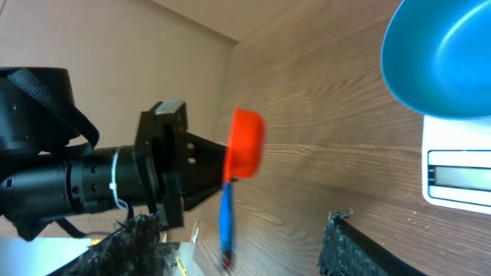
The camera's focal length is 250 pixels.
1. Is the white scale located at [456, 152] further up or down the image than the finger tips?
Up
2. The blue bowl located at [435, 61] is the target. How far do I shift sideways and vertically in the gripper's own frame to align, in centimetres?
right by 21.5 and up by 3.3
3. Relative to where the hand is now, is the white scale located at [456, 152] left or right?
right
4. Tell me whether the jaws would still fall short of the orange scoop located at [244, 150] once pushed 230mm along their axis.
No
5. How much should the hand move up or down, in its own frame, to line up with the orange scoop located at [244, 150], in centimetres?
down by 2.3
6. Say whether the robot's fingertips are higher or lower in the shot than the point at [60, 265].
Higher
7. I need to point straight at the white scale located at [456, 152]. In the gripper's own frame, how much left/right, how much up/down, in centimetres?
right by 22.8 and down by 5.5
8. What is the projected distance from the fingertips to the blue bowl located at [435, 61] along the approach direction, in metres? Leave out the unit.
0.218
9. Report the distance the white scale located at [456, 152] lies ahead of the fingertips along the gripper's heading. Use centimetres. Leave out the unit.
16.4
